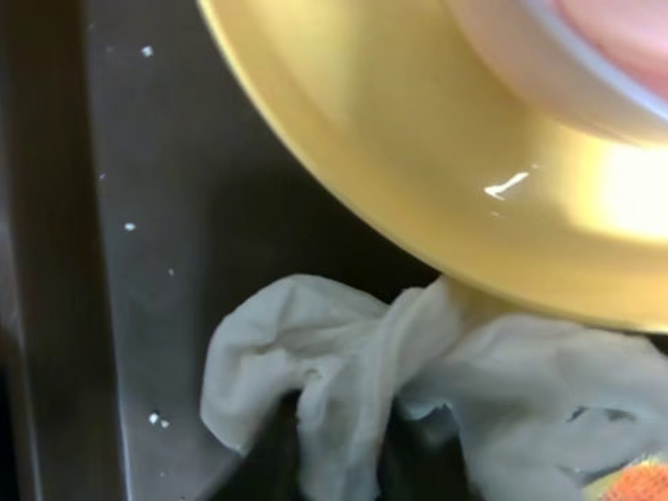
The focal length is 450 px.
measured depth of point (567, 305): 8 centimeters.
depth reading for point (557, 472): 10 centimeters.
measured depth of point (245, 169): 10 centimeters.
point (557, 472) ↔ point (316, 134) distance: 9 centimeters.
